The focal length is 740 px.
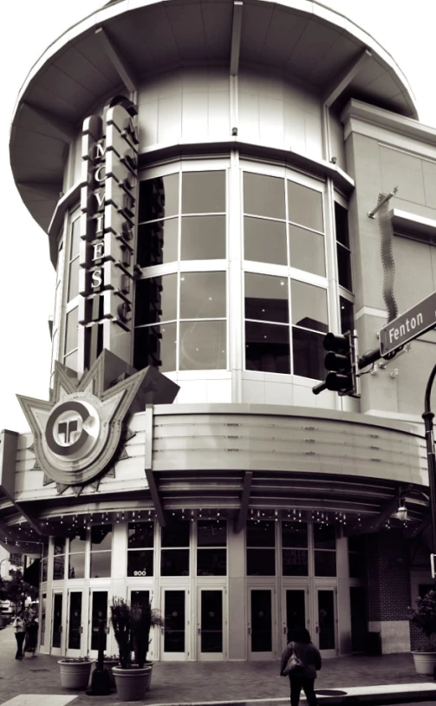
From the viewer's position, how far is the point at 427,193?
1289 inches

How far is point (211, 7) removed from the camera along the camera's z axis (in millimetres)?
28422

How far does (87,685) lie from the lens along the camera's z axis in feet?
59.2

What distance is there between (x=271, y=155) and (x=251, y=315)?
22.8 feet

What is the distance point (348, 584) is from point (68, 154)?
22628mm

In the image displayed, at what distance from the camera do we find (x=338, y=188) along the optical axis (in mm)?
31328

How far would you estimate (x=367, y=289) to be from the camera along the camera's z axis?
1175 inches

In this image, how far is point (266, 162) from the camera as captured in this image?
96.7 ft

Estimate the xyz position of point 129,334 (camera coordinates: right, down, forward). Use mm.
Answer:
(-3297, -695, 27516)

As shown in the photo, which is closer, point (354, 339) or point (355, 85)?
point (354, 339)

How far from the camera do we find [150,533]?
25516 mm

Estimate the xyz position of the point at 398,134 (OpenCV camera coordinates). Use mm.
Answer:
(8018, -9694, 32812)

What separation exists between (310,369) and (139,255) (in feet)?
26.4

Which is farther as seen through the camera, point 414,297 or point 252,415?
point 414,297

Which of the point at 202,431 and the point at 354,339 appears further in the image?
the point at 202,431

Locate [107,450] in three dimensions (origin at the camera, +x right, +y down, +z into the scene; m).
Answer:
(-3.51, 3.09, 23.38)

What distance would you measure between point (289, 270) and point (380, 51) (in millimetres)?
10454

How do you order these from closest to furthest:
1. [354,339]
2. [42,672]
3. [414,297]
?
[354,339] < [42,672] < [414,297]

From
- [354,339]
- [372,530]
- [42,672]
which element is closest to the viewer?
[354,339]

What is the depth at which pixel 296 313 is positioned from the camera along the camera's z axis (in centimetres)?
2794

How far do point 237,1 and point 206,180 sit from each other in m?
6.77

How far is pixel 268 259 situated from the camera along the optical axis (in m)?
28.2

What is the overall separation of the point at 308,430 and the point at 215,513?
169 inches
